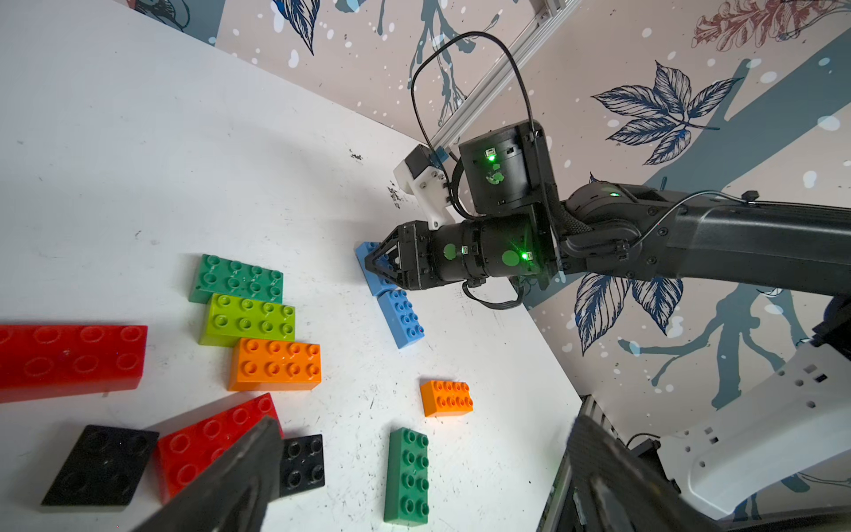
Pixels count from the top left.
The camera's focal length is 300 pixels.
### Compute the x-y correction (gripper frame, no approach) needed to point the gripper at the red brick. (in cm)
left by 12.7, down by 8.4

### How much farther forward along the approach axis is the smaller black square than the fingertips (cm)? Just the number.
6.3

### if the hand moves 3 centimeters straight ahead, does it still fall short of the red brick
Yes

